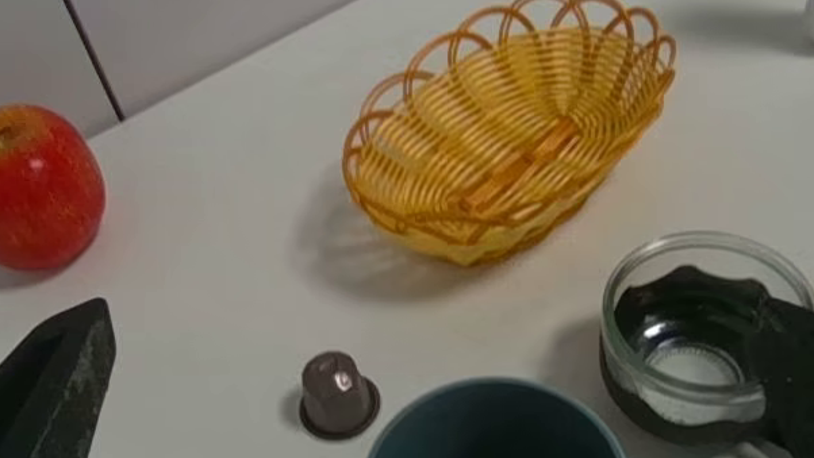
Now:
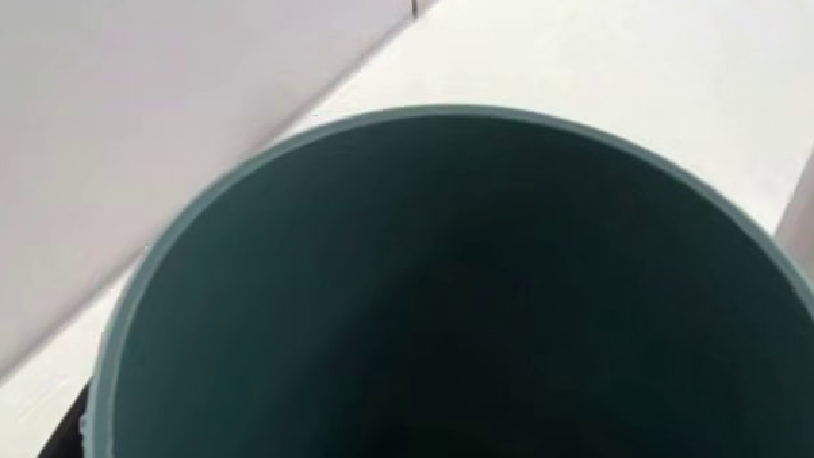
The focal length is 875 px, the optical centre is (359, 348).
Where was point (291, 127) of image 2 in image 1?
out of view
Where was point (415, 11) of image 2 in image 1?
out of view
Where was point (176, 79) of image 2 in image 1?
out of view
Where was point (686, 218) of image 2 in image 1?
on the gripper
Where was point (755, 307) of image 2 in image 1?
on the gripper
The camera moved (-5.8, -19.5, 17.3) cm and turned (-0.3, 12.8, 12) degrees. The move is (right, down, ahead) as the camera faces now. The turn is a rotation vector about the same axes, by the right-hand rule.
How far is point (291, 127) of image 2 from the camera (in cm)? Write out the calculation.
Same point in image 1: out of view, so can't triangulate
Depth ≈ 43.0 cm
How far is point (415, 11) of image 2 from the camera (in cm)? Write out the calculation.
Same point in image 1: out of view, so can't triangulate
Depth ≈ 46.6 cm
